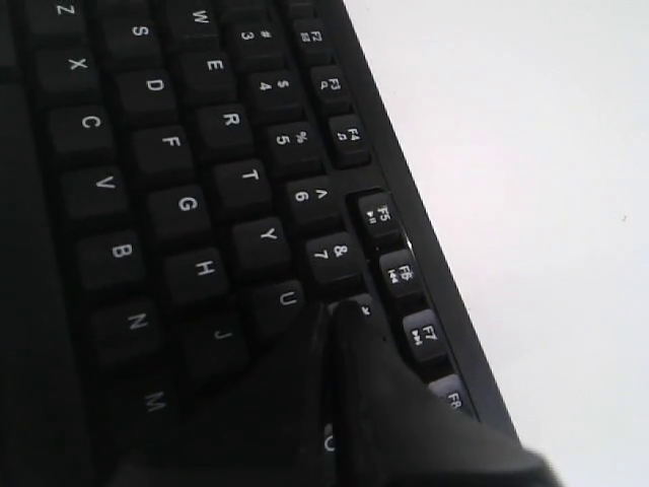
To get my fingers lined up with the keyboard at (206, 180), which way and how far do I move sideways? In mm, please. Roughly is fine.

left by 35 mm

Compute the depth of the keyboard at (206, 180) in camera coordinates. In mm, please. Roughly is fine.

around 144 mm

